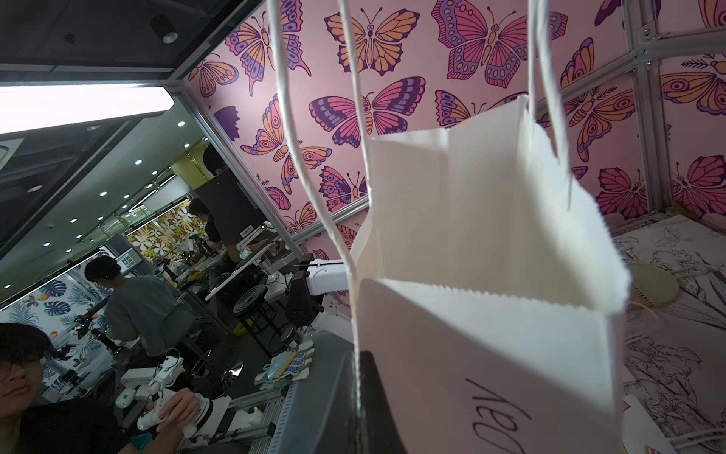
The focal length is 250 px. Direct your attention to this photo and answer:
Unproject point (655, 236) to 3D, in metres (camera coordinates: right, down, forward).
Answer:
(0.738, 0.031, 0.628)

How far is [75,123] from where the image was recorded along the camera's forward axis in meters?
0.46

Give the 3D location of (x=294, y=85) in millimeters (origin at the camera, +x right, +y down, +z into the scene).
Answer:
(-170, -350, 699)

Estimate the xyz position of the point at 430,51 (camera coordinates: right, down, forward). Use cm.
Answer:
(18.1, -39.3, 62.7)

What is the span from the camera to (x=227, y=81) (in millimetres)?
712

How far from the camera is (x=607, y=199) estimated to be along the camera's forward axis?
0.73 metres

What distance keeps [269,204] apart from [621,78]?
0.99 metres

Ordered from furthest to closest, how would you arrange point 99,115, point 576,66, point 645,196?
point 645,196 → point 576,66 → point 99,115

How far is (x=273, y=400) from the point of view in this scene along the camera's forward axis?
0.88m

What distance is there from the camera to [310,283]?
1.737 ft

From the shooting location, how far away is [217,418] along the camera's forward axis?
910mm

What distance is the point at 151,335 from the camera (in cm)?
216.3

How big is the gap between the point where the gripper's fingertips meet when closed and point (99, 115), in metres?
0.68

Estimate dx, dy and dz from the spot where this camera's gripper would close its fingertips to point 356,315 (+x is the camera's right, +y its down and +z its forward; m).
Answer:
(-0.001, -0.017, 0.004)

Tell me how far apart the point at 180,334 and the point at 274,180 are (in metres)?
2.27

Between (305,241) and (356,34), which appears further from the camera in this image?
(305,241)

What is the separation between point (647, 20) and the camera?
1.735 ft

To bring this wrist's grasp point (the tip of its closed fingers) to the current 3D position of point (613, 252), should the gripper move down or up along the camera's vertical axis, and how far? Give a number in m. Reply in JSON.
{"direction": "up", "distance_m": 0.042}

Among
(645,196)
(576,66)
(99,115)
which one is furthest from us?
(645,196)

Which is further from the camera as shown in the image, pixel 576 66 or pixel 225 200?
pixel 225 200

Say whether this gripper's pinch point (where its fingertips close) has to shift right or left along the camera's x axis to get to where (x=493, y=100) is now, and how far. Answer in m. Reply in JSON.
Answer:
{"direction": "right", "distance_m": 0.351}

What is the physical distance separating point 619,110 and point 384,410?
907 mm

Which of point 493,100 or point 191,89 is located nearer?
point 493,100

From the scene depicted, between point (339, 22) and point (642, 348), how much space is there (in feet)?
2.98

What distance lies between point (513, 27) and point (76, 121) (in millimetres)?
911

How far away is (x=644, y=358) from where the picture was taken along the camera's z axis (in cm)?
47.4

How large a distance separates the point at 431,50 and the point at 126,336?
111.08 inches
